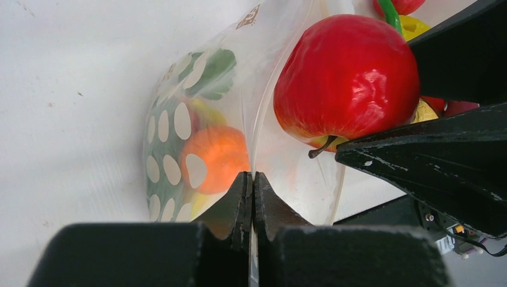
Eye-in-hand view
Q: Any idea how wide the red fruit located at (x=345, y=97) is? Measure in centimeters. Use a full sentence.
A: The red fruit located at (x=345, y=97) is approximately 7.6 centimeters in width.
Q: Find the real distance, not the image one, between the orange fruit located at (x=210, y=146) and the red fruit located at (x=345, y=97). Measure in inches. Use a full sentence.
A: Between the orange fruit located at (x=210, y=146) and the red fruit located at (x=345, y=97), the distance is 3.9 inches.
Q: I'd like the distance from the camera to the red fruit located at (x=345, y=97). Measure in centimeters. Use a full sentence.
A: Relative to the camera, the red fruit located at (x=345, y=97) sits at a depth of 12.1 centimeters.
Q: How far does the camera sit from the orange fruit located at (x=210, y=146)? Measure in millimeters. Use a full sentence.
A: The camera is separated from the orange fruit located at (x=210, y=146) by 182 millimeters.
